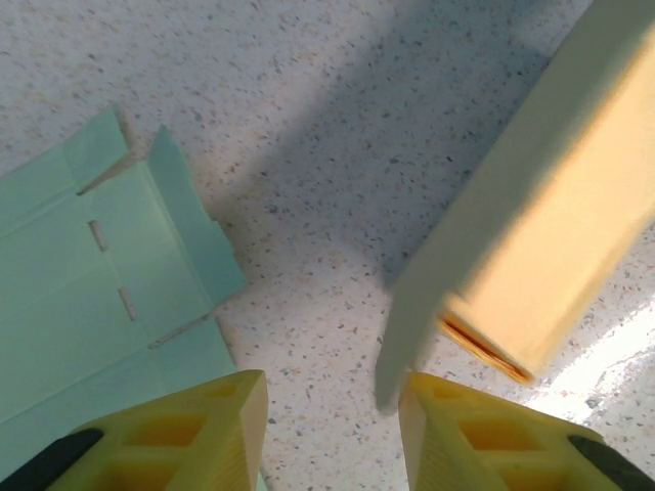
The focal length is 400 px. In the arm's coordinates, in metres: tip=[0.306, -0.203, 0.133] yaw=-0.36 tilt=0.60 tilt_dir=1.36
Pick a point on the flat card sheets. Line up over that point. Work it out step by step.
Flat card sheets: at (92, 297)
Spot straight below the gripper: (358, 336)
Error right in the image ≈ -0.157 m
Error up in the image ≈ 0.020 m
Image right, in the arm's axes = (cos(yaw), sin(yaw)) = (cos(-0.36), sin(-0.36)) = (0.936, -0.352)
Image up, in the arm's axes = (-sin(yaw), cos(yaw)) = (0.352, 0.936)
Move = error right × image right + error up × image up = -0.157 × (0.936, -0.352) + 0.020 × (0.352, 0.936) = (-0.140, 0.074) m
New position = tip + move = (0.306, -0.203) + (-0.140, 0.074) = (0.166, -0.129) m
Distance to move = √((-0.140)² + 0.074²) = 0.158 m
Lined up to begin with (within 0.02 m)? 0.158 ≥ 0.02, so no
